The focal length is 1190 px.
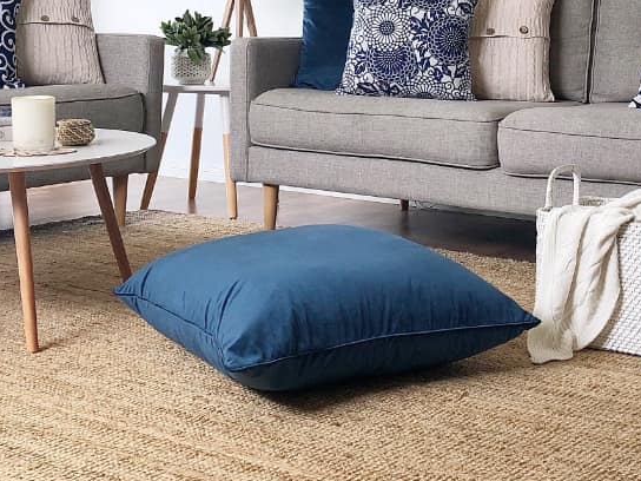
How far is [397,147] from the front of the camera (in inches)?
138

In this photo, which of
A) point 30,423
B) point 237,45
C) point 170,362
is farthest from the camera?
point 237,45

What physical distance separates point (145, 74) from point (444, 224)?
3.88 ft

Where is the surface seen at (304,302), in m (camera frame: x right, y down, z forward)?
(-0.03, 0.11, 2.09)

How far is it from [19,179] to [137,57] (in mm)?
1561

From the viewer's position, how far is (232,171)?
12.9 feet

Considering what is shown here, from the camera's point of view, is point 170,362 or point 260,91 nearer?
point 170,362

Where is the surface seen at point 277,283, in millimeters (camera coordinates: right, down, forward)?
(-77, 77, 2125)

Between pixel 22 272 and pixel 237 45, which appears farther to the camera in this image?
pixel 237 45

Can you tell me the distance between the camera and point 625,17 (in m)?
3.67

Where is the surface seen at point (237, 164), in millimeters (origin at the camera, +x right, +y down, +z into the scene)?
(-274, -251, 3909)

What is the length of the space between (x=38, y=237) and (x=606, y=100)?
1837 millimetres

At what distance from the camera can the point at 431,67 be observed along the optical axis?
3653 mm

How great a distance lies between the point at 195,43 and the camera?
172 inches

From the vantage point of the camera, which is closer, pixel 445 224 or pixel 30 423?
pixel 30 423

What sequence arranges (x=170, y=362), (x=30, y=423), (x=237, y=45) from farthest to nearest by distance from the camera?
(x=237, y=45), (x=170, y=362), (x=30, y=423)

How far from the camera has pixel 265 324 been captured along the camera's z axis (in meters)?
2.05

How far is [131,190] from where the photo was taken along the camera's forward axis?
4.85 meters

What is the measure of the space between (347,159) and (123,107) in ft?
2.59

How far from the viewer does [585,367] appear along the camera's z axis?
8.03 ft

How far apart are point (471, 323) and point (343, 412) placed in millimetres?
316

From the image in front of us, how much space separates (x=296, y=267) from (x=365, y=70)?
66.2 inches

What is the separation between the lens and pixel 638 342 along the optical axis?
99.2 inches
